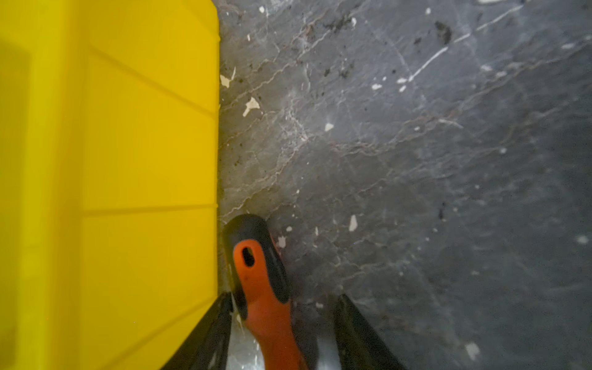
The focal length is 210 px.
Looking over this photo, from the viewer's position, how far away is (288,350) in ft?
0.294

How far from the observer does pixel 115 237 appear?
0.217ft

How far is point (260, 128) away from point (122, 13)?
6.6 cm

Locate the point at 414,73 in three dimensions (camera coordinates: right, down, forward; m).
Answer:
(0.058, -0.046, 0.092)

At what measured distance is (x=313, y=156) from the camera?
10.5cm

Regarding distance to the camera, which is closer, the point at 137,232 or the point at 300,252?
the point at 137,232

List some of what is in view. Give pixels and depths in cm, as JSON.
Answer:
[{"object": "bin", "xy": [128, 144], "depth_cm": 7.1}]

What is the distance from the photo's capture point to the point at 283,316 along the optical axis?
3.51 inches

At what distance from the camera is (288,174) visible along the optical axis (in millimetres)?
110

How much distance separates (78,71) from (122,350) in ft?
0.264

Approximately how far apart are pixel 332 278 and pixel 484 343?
0.195 feet

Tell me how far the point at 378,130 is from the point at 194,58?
0.096 metres

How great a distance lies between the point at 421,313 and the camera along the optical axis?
0.087m

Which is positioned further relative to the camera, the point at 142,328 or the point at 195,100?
the point at 195,100

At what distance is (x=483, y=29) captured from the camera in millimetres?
84

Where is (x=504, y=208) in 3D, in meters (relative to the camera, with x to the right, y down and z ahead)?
(0.084, 0.009, 0.079)

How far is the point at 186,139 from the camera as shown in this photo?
0.098 m
